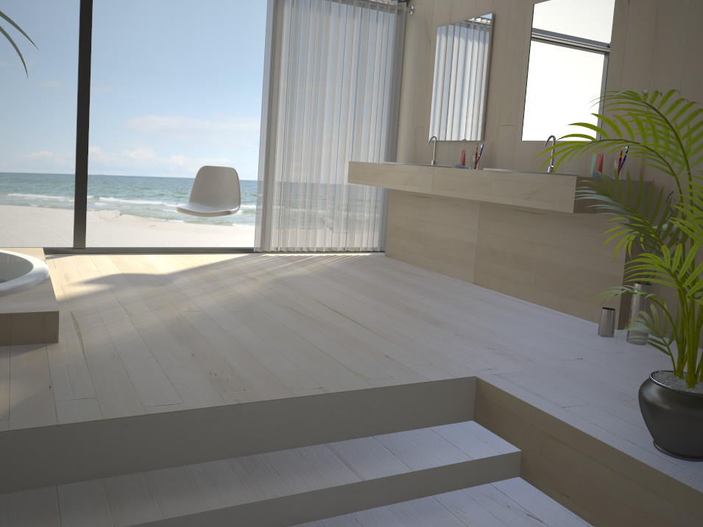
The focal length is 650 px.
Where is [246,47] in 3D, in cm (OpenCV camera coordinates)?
(-239, -491, 1457)

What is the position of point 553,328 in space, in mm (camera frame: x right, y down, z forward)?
(1027, 329, 3319)

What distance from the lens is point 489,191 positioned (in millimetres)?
3654

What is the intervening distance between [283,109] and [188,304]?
217 centimetres

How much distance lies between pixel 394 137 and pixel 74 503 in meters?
4.16

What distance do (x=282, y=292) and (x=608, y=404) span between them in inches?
78.0

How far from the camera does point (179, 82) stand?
1432 cm

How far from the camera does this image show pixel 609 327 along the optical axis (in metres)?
3.20

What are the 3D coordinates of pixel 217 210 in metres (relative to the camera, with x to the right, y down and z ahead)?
(-0.92, -0.37, 4.49)

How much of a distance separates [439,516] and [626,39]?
8.92ft

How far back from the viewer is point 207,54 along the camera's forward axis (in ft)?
47.2

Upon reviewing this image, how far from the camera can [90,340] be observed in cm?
260

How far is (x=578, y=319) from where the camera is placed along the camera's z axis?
358 cm

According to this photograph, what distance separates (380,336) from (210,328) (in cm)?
75

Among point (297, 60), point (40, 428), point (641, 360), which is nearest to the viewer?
point (40, 428)

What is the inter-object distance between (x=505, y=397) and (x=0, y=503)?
1577 mm

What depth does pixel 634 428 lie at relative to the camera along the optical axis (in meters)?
2.07

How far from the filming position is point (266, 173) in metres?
5.02

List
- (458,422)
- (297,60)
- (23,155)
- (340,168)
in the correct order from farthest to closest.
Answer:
(23,155) → (340,168) → (297,60) → (458,422)

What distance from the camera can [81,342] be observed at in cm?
257

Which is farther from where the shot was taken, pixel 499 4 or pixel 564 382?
pixel 499 4

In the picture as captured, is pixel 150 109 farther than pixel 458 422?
Yes

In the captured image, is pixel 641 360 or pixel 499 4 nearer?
pixel 641 360
